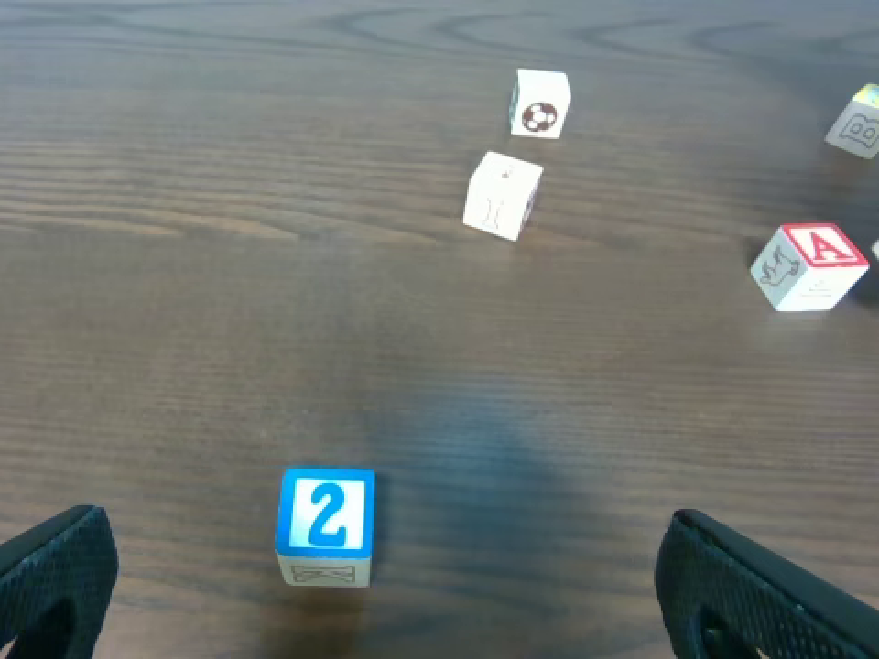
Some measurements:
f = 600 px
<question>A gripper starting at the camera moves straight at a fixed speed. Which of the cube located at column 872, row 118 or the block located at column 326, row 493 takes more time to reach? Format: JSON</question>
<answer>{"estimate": "the cube"}</answer>
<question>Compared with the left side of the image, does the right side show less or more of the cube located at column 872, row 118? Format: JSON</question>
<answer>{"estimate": "more"}</answer>
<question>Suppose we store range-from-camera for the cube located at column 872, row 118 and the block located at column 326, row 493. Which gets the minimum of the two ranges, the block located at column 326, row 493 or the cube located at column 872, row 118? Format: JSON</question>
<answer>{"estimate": "the block"}</answer>
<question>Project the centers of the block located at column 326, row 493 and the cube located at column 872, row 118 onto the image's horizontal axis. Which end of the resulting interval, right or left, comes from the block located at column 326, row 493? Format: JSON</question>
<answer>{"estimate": "left"}</answer>
